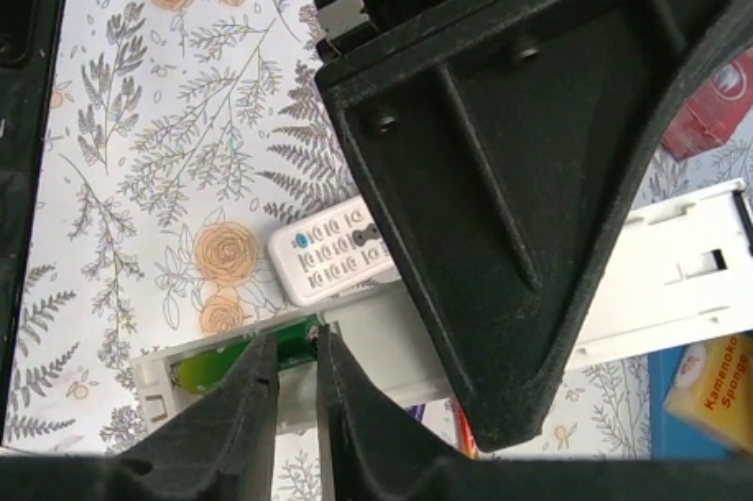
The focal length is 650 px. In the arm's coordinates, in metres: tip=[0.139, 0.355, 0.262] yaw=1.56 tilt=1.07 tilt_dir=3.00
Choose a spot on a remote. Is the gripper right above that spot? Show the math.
Remote: pixel (681, 265)
Where the gripper would land: (295, 346)
Gap right in the image ≈ 0.068 m
Gap up in the image ≈ 0.015 m
Image right, in the arm's axes = (cos(yaw), sin(yaw)) = (cos(1.56), sin(1.56)) = (0.011, 1.000)
Image up, in the arm's axes = (-sin(yaw), cos(yaw)) = (-1.000, 0.011)
Move = gap right × image right + gap up × image up = 0.068 × (0.011, 1.000) + 0.015 × (-1.000, 0.011) = (-0.014, 0.068) m
New position = tip + move = (0.139, 0.355) + (-0.014, 0.068) = (0.125, 0.423) m
Distance to move = √((-0.014)² + 0.068²) = 0.069 m
Lined up (within 0.02 m)? 0.069 ≥ 0.02, so no
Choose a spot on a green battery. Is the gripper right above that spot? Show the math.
Green battery: pixel (207, 367)
Where the gripper would land: (295, 346)
Gap right in the image ≈ -0.019 m
Gap up in the image ≈ -0.005 m
Image right, in the arm's axes = (cos(yaw), sin(yaw)) = (cos(1.56), sin(1.56)) = (0.011, 1.000)
Image up, in the arm's axes = (-sin(yaw), cos(yaw)) = (-1.000, 0.011)
Move = gap right × image right + gap up × image up = -0.019 × (0.011, 1.000) + (-0.005) × (-1.000, 0.011) = (0.005, -0.019) m
New position = tip + move = (0.139, 0.355) + (0.005, -0.019) = (0.144, 0.336) m
Distance to move = √(0.005² + (-0.019)²) = 0.01965 m
Lined up (within 0.02 m)? 0.01965 < 0.02, so yes
